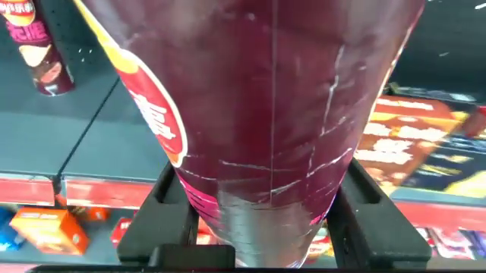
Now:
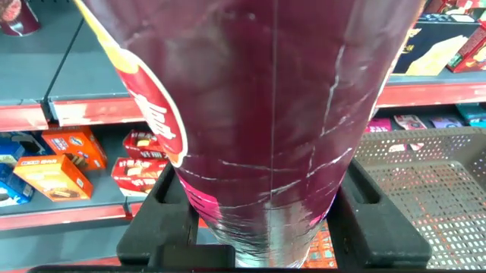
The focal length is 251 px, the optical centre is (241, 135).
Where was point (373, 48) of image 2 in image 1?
on the gripper
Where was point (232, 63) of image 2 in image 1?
on the gripper
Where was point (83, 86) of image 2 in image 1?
[101, 165]
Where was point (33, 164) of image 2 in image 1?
[32, 218]
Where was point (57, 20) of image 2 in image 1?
[90, 82]
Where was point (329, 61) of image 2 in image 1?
on the gripper
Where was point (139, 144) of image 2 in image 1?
hidden
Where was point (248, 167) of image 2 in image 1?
on the gripper
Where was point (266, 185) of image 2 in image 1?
on the gripper
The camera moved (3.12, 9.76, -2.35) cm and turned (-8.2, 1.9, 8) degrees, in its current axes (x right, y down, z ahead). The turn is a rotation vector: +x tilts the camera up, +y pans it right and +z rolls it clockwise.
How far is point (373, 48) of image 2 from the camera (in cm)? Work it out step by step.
Same point in image 1: it moves with the camera, so can't triangulate
Depth by eye ≈ 4.2 cm
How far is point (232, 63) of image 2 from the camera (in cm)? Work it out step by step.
Same point in image 1: it moves with the camera, so can't triangulate
Depth by eye ≈ 4.0 cm
